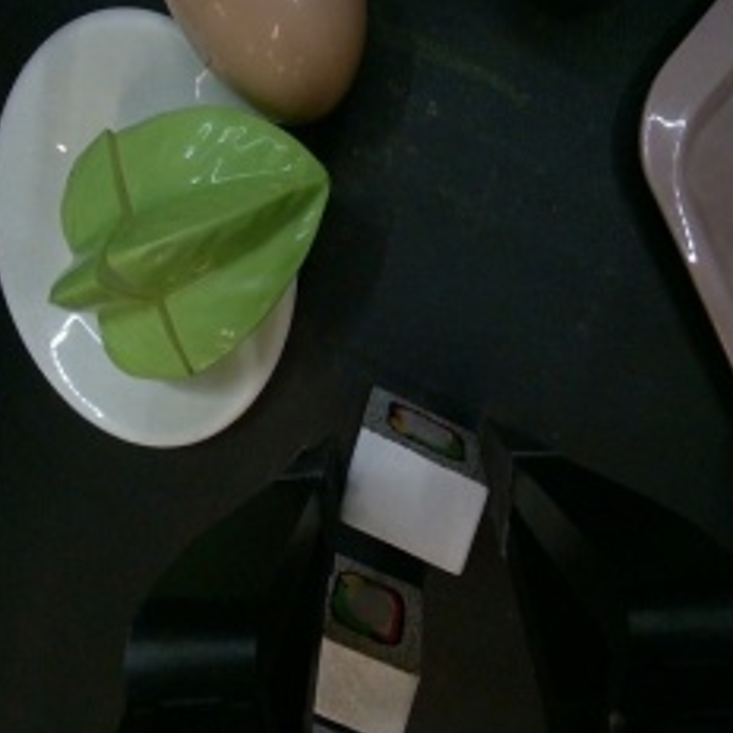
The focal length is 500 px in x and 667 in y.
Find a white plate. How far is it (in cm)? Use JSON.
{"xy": [45, 219], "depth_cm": 15.5}
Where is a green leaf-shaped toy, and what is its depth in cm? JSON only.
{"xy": [191, 238], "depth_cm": 11.4}
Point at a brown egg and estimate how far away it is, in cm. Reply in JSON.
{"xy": [273, 30], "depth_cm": 11.8}
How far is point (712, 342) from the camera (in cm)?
15.6
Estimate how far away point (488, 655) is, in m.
0.18
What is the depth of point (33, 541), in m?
0.19
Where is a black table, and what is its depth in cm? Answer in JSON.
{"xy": [582, 276], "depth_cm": 15.5}
